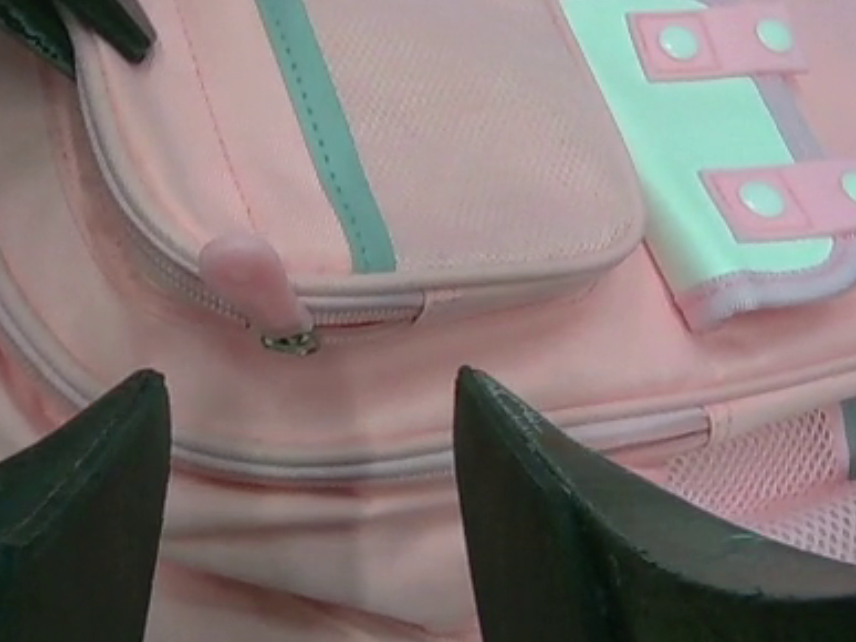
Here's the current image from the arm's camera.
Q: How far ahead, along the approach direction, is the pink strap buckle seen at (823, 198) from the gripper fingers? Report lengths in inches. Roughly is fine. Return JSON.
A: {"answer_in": 4}
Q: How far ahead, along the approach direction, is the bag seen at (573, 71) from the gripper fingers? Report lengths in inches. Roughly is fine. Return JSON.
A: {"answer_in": 5}
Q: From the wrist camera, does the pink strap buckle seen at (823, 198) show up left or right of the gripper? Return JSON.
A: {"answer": "right"}
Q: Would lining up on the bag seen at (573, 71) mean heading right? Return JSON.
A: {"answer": true}
